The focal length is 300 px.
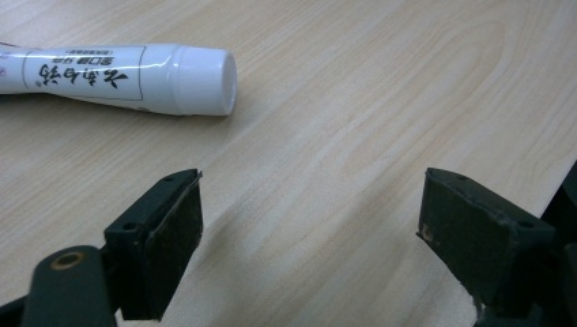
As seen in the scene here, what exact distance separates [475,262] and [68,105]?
17.2 cm

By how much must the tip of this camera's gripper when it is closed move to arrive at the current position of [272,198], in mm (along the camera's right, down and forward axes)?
(-16, 7, 5)

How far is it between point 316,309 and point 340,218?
33 millimetres

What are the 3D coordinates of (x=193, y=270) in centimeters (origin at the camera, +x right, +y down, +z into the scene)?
(-3.4, 3.9, 10.6)

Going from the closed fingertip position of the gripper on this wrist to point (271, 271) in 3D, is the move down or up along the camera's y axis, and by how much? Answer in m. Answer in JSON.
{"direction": "down", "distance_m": 0.032}

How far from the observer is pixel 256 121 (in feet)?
0.435

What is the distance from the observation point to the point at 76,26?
16.1cm

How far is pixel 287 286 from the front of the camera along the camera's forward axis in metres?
0.103

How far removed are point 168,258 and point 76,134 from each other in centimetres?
9.7

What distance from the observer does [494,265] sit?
0.214 ft

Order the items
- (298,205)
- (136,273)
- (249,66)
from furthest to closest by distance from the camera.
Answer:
(249,66) → (298,205) → (136,273)

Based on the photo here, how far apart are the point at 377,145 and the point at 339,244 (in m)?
0.046

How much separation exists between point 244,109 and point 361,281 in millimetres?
87

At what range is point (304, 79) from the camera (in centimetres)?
14.2

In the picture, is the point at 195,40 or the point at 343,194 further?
the point at 195,40

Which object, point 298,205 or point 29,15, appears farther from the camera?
point 29,15

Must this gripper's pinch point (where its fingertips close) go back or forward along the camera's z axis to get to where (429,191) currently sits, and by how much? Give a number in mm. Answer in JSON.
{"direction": "back", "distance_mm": 26}

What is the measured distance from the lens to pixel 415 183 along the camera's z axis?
0.119m

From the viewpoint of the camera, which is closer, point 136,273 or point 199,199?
point 136,273

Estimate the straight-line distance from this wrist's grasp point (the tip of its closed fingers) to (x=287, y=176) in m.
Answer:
0.013

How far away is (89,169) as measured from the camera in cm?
12.4

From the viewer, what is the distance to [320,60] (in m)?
0.147

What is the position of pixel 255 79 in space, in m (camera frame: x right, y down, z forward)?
(-0.015, -0.040, 0.143)

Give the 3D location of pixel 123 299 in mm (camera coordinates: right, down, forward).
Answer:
(-35, 29, 63)

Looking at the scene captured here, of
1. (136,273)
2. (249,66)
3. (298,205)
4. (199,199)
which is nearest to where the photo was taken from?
(136,273)

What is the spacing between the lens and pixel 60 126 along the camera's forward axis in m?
0.133

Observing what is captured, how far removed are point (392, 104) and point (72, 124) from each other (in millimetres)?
147
